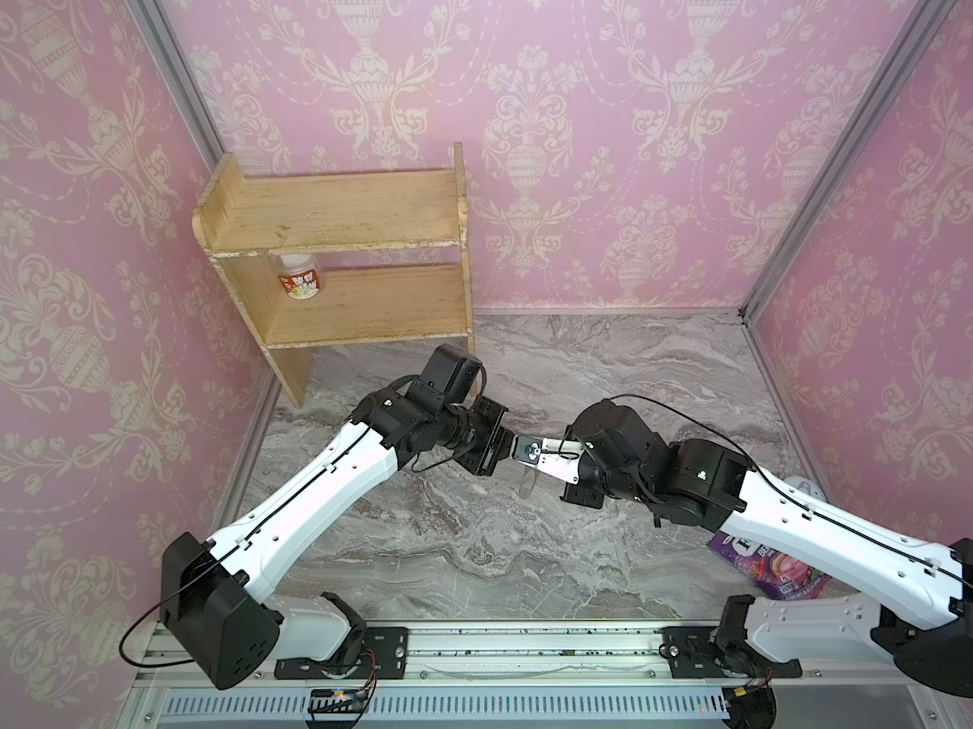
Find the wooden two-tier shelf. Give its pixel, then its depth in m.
(353, 258), 1.157 m
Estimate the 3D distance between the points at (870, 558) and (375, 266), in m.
1.052
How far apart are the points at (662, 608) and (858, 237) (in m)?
0.782
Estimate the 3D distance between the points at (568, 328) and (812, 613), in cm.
77.0
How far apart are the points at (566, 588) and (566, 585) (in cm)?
0.5
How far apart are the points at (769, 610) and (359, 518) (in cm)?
66.5
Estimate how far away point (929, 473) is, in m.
0.758
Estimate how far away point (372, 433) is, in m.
0.507
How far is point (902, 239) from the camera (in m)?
0.820
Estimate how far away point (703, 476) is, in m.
0.475
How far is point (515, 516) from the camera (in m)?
0.894
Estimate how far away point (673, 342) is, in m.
1.175
